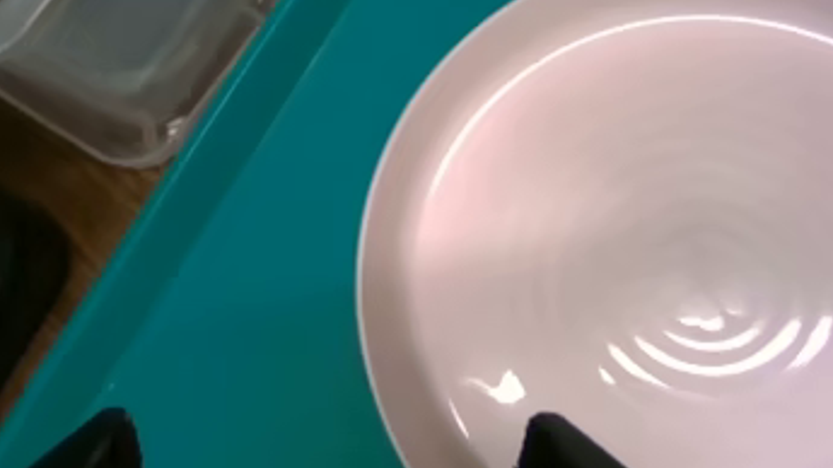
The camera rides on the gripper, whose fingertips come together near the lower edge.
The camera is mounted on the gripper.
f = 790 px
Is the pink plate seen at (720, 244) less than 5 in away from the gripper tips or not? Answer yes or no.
No
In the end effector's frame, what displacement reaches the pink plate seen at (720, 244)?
4.3 in to the right, then 1.5 in down, then 4.6 in forward
